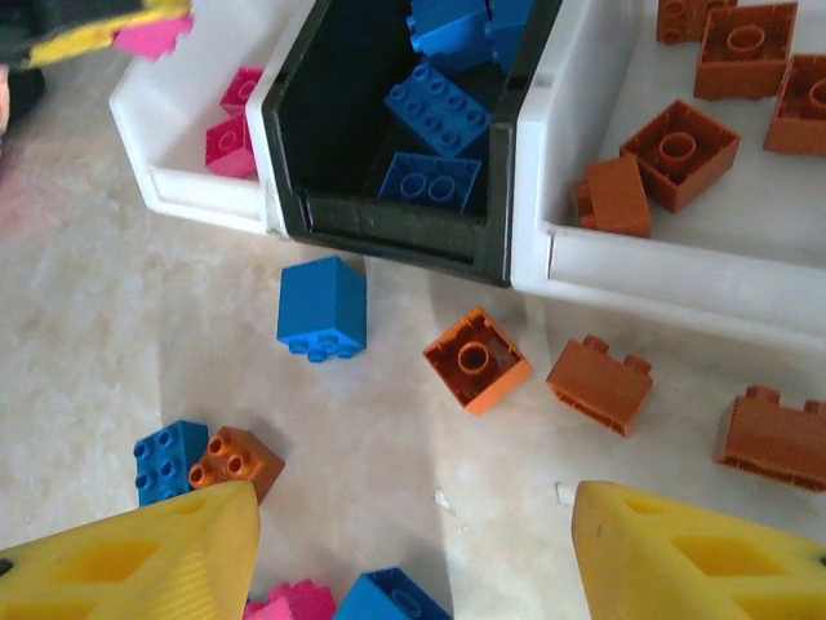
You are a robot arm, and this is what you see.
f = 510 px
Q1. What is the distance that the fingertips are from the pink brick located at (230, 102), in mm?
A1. 323 mm

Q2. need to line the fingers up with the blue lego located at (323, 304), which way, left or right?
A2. left

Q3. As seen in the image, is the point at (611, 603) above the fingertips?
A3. no

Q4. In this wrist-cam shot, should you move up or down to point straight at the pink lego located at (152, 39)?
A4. up

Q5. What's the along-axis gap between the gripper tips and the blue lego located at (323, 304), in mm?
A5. 146 mm

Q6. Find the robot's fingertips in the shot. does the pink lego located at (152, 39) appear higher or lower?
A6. higher

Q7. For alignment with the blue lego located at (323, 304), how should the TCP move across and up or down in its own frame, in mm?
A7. left: 42 mm; down: 25 mm

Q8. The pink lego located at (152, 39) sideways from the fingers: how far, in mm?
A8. left: 117 mm

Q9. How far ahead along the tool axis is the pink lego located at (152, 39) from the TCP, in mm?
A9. 190 mm

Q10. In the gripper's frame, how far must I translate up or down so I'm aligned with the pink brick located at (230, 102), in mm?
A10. up: 54 mm

